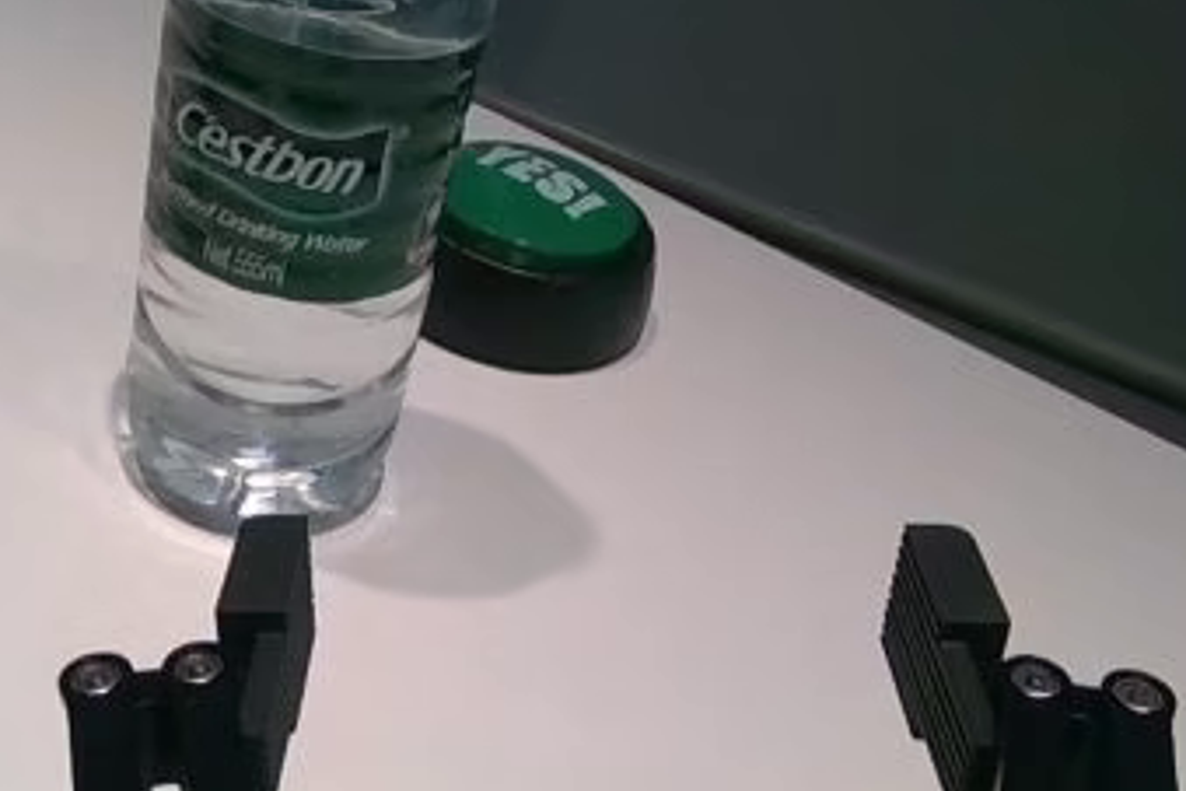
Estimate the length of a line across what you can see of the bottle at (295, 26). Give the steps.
True span ~ 5.5 cm
Edge pixels: (165, 11), (481, 48)
Apparent span = sqrt((481 - 165)**2 + (48 - 11)**2) = 318 px
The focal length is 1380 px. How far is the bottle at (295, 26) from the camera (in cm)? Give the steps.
Distance from the camera = focal length * true span / apparent span = 1380 * 5.5 / 318 = 23.9 cm
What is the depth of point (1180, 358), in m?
0.74
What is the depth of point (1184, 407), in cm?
74.6
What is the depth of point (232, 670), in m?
0.14
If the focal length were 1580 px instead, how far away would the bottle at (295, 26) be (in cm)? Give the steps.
Distance from the camera = focal length * true span / apparent span = 1580 * 5.5 / 318 = 27.3 cm
